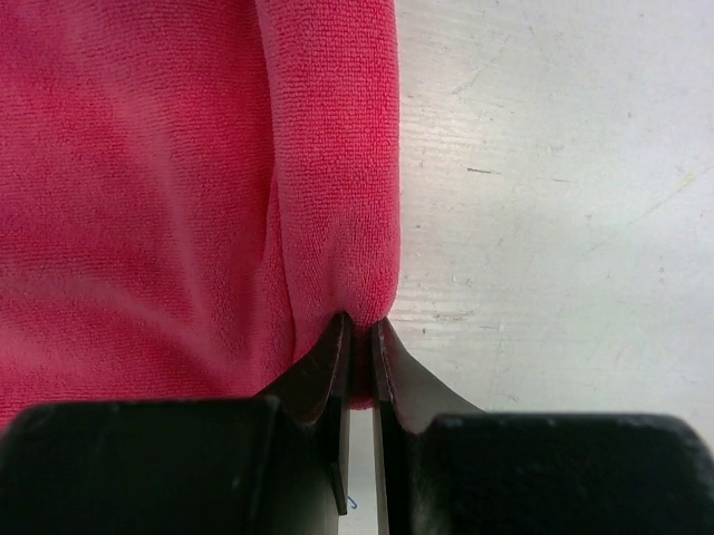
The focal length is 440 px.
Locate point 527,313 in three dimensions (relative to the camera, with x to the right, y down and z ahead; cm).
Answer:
(6.8, 1.7, 18.4)

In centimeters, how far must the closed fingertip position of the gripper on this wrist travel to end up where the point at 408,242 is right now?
4.1

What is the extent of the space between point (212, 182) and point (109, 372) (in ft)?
0.247

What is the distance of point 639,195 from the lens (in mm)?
182

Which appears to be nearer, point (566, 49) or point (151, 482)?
point (151, 482)

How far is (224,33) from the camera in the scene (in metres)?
0.136

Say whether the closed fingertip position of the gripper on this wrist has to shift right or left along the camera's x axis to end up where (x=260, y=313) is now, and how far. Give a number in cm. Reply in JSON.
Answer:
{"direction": "left", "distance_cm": 3.5}

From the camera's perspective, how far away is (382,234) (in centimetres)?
13.5

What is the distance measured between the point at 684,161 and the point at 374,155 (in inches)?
5.56

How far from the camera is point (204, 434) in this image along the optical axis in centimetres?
3.2

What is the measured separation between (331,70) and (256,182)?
0.044 meters

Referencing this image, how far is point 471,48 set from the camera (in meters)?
0.159

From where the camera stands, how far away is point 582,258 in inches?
7.21

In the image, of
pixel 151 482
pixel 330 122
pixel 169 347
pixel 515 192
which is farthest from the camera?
pixel 515 192

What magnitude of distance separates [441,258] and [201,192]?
0.091 m

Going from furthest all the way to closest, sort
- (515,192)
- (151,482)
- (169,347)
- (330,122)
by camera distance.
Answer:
(515,192) → (169,347) → (330,122) → (151,482)

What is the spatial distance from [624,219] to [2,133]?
225 millimetres

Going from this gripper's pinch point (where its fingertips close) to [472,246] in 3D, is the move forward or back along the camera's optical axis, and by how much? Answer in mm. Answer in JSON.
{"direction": "forward", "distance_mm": 25}

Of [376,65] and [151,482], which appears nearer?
[151,482]

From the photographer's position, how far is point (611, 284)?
0.616ft

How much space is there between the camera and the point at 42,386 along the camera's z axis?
0.487ft

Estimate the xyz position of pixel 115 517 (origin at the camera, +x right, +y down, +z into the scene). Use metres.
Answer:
(-0.017, 0.016, 0.029)

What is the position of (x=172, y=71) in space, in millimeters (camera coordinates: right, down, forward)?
(-59, -62, 133)

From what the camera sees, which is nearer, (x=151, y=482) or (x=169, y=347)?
(x=151, y=482)

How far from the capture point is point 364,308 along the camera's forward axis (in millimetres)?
138

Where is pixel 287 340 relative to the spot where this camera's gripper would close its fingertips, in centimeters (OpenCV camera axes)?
(-2.5, 0.5, 0.1)

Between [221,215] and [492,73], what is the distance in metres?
0.111
